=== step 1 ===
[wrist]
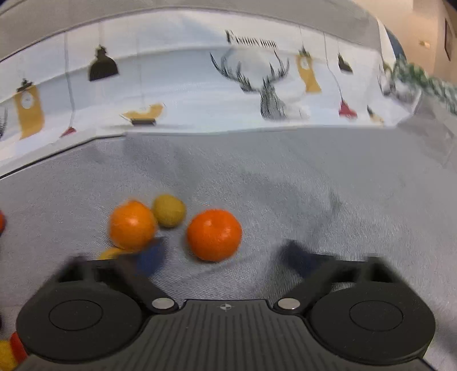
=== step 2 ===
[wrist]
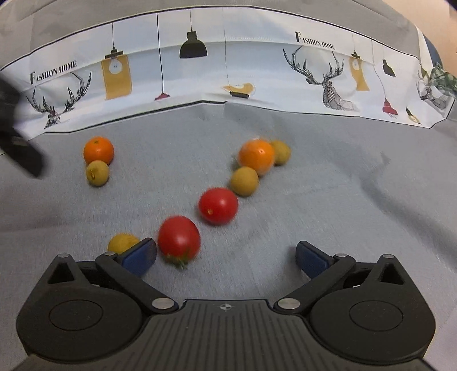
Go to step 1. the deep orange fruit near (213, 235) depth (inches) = 5
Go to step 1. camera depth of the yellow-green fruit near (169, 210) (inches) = 6
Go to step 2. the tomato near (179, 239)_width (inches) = 1
